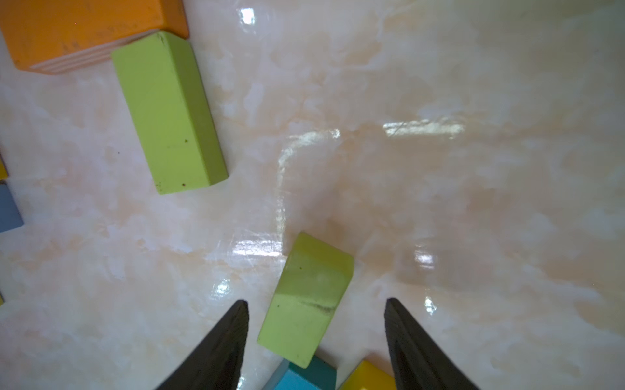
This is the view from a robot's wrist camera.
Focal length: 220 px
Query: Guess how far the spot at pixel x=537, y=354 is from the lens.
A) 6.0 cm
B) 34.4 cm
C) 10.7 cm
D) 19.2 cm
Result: C
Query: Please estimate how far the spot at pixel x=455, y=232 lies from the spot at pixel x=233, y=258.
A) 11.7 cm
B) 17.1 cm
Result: A
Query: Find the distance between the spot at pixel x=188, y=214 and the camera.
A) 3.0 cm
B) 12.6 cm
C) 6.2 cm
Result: B
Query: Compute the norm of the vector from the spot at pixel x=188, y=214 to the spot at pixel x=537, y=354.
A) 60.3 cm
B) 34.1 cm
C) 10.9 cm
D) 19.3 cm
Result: D
